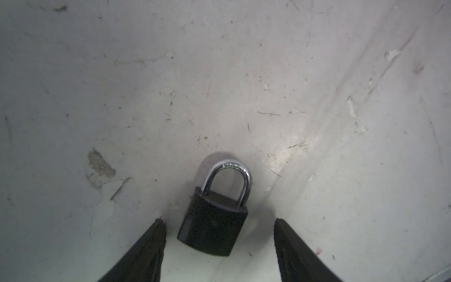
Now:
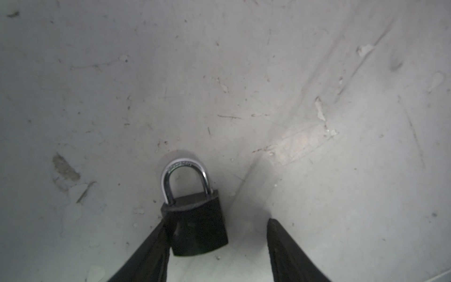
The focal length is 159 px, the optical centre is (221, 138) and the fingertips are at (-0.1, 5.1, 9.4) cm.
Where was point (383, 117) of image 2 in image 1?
[407, 116]
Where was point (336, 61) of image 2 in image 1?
[366, 64]
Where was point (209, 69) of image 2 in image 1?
[251, 68]
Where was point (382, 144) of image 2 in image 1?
[405, 140]
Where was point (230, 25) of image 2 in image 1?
[273, 28]
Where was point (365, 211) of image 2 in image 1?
[389, 204]
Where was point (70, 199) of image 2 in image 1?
[103, 196]
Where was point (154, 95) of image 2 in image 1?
[197, 91]
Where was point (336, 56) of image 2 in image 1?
[367, 59]
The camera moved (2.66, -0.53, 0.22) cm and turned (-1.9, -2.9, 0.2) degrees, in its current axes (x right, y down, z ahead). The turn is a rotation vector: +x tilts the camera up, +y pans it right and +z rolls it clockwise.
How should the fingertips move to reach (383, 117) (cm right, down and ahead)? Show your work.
Same point in image 1: (407, 116)
Lens distortion: small
Corrected for the turn = (407, 116) rotated by (1.9, 2.9, -0.2) degrees = (428, 108)
Parallax in x = 428 - 383 = 45 px
Pixels from centre = 428 - 221 = 207 px
Depth = (focal length * move right - pixels from centre * move ahead) / parallax = (159 * 2.66 - 207 * 0.22) / 45 = (422.94 - 45.54) / 45 = 377.4 / 45 = 8.4 cm
Right of the camera = (x - centre x) * depth / focal length = (383 - 221) * 8.4 / 159 = 8.6 cm
Down from the camera = (y - centre y) * depth / focal length = (117 - 138) * 8.4 / 159 = -1.1 cm
Offset = (right, down, depth) - fingertips = (8.6, -1.1, 8.4) - (-0.1, 5.1, 9.4) = (8.7, -6.2, -1.0) cm
Between the fingers? no
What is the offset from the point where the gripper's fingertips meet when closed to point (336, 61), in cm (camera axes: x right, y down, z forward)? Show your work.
Same point in image 1: (366, 64)
Lens distortion: small
Corrected for the turn = (366, 64) rotated by (1.9, 2.9, -0.2) degrees = (384, 53)
Parallax in x = 384 - 336 = 48 px
Pixels from centre = 384 - 221 = 163 px
Depth = (focal length * move right - pixels from centre * move ahead) / parallax = (159 * 2.66 - 163 * 0.22) / 48 = (422.94 - 35.86) / 48 = 387.08 / 48 = 8.1 cm
Right of the camera: about 5.8 cm
Down from the camera: about -3.7 cm
Offset = (right, down, depth) - fingertips = (5.8, -3.7, 8.1) - (-0.1, 5.1, 9.4) = (5.9, -8.8, -1.3) cm
Between the fingers? no
